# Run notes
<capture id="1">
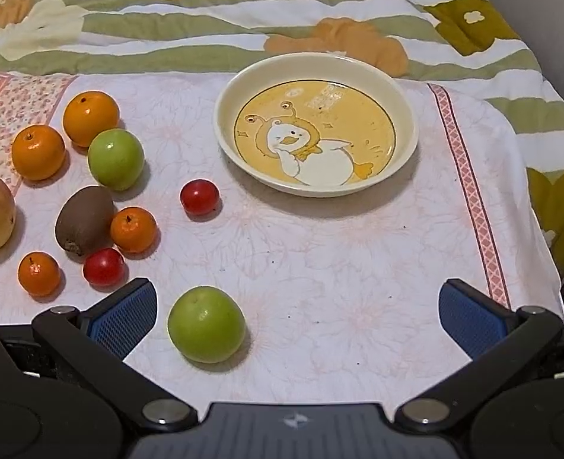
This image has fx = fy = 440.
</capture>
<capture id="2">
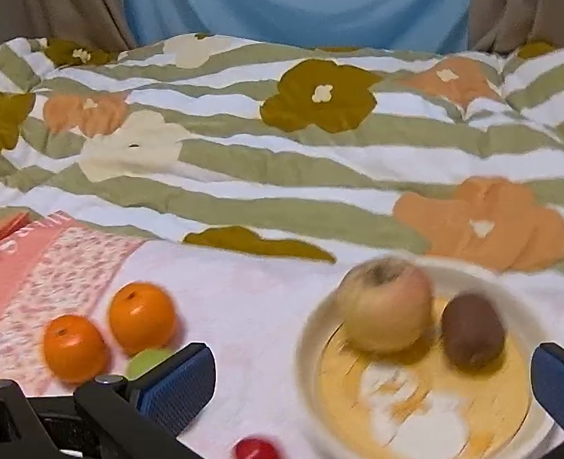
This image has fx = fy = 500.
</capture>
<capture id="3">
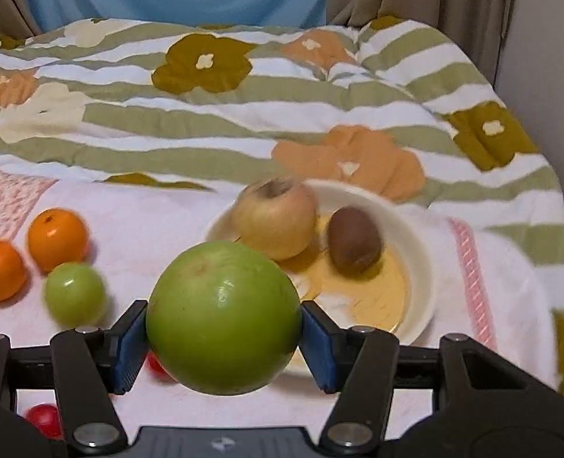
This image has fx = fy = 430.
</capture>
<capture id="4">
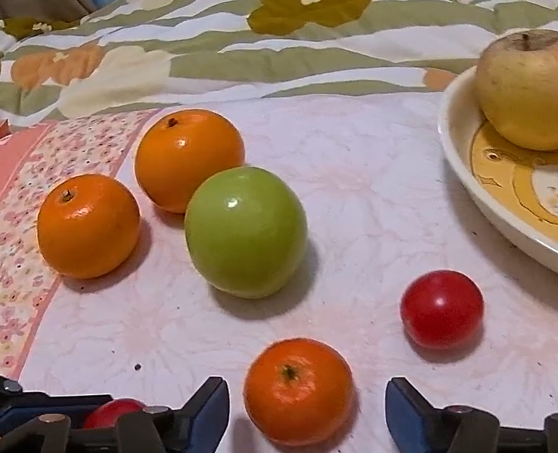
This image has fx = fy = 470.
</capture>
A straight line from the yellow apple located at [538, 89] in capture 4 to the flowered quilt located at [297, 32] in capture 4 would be 0.675 m long.
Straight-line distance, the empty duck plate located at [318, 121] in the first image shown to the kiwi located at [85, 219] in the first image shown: 0.245 m.
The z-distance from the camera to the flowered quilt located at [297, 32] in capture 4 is 0.807 m.
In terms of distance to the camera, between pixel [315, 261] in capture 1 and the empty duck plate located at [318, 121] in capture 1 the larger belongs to the empty duck plate located at [318, 121] in capture 1.
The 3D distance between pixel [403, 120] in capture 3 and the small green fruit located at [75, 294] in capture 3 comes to 0.725 m.
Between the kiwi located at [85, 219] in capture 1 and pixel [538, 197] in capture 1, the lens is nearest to the kiwi located at [85, 219] in capture 1.
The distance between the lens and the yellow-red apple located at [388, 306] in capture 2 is 0.339 m.
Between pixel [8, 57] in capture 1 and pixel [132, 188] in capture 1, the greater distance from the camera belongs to pixel [8, 57] in capture 1.
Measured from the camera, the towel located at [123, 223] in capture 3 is 0.405 m away.
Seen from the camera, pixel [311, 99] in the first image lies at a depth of 0.458 m.
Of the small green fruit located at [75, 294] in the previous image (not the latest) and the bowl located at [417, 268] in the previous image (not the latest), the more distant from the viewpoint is the bowl.
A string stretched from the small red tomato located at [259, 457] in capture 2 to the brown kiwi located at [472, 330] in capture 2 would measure 0.174 m.
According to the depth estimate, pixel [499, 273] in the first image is 0.347 m from the camera.
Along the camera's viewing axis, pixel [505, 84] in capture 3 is 1.268 m out.
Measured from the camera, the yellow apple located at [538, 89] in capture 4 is 0.201 m away.
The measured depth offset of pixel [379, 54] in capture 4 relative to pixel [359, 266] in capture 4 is 0.506 m.
